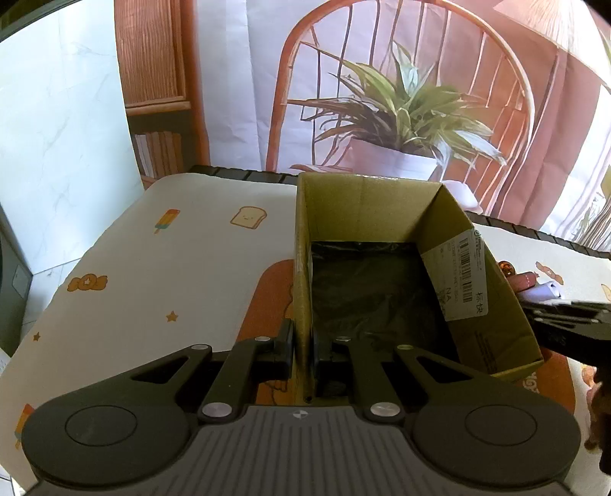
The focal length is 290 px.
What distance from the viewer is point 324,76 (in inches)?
13.68

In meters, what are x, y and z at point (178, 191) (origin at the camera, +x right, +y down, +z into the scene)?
(-0.194, -0.104, 0.411)

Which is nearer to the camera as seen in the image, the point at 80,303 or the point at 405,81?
the point at 80,303

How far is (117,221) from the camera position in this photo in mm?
357

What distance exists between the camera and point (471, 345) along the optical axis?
0.623ft

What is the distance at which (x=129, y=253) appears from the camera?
0.310 m

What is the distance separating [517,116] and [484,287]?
314mm

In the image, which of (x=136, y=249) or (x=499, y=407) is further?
(x=136, y=249)

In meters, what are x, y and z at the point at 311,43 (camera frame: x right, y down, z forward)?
(0.014, -0.300, 0.315)

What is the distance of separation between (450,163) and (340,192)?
0.252m

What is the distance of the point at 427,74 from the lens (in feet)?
1.002

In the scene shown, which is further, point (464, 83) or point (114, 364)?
point (464, 83)

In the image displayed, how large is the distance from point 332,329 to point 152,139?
497mm

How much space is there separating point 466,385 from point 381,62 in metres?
0.399

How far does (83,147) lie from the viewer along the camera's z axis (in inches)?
28.27

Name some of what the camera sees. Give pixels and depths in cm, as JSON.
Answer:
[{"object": "cardboard box", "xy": [366, 198], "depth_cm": 26.7}, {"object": "white shipping label", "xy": [460, 276], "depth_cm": 21.9}, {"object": "tabletop", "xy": [183, 267], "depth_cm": 30.0}]

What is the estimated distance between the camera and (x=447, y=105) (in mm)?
325

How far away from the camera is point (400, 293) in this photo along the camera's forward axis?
262 mm
